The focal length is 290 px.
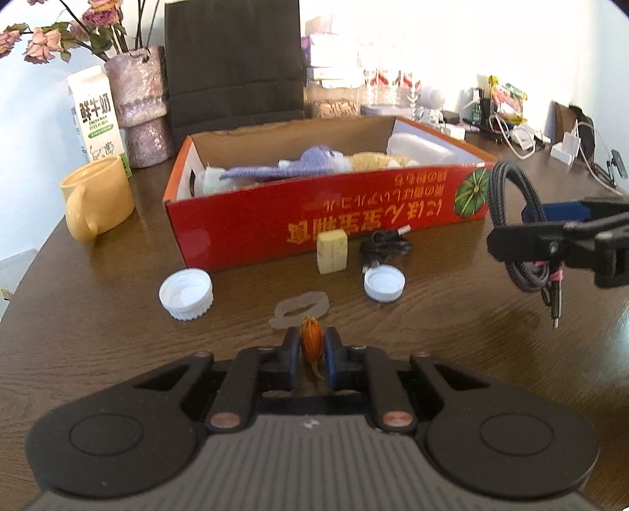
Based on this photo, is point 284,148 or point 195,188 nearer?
point 195,188

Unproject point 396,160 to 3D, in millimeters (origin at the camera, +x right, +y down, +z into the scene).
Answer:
(90, -109, 291)

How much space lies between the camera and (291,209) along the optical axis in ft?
0.73

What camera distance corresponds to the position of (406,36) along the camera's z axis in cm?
56.1

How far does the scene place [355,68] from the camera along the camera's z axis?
470 millimetres

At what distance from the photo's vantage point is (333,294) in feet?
0.71

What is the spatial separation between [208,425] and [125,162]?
1.849ft

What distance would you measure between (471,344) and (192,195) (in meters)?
0.27

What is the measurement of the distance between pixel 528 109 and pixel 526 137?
1.083 feet

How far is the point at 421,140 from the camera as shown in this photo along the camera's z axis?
0.31 m

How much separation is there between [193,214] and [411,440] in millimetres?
197

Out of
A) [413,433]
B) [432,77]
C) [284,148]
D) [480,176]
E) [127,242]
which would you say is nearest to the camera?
[413,433]

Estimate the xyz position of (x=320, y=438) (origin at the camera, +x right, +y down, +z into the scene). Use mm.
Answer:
(2, 37, 53)

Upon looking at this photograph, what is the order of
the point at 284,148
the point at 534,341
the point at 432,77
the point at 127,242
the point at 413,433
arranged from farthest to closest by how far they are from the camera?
the point at 432,77, the point at 284,148, the point at 127,242, the point at 534,341, the point at 413,433

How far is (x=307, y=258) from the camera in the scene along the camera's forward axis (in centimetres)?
24.9

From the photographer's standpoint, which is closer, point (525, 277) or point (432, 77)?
point (525, 277)

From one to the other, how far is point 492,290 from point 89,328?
339mm

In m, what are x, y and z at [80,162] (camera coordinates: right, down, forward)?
(-0.565, -0.242, 0.518)

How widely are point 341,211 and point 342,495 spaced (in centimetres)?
21.6

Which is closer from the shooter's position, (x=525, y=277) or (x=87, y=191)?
(x=525, y=277)

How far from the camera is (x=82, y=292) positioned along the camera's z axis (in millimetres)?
223

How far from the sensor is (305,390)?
0.500 feet

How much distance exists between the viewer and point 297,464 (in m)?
0.04
